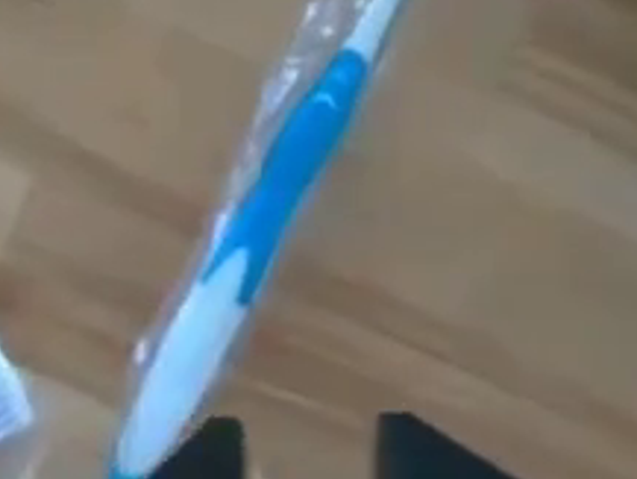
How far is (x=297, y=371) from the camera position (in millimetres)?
217

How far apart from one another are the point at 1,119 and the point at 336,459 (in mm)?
109

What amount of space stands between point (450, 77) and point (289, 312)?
0.06 meters

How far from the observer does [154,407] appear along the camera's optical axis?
214 millimetres

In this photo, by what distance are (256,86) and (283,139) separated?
0.53 inches

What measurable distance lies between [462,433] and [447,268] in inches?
1.51

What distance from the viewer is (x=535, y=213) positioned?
21.4cm

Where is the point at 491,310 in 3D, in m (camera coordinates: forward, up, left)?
(0.216, -0.016, -0.038)

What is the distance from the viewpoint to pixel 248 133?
21.1 centimetres

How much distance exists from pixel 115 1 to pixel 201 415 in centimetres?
9.5

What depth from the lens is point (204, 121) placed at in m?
0.21

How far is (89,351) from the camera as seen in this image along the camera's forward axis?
0.22 meters

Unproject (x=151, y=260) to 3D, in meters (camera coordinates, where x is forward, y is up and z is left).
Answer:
(0.214, -0.005, 0.038)

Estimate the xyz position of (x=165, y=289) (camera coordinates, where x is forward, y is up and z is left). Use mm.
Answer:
(215, -11, 35)

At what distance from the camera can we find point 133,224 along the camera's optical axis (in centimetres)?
21.3

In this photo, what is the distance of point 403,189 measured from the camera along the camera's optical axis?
0.21 meters

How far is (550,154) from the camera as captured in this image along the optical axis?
212 mm
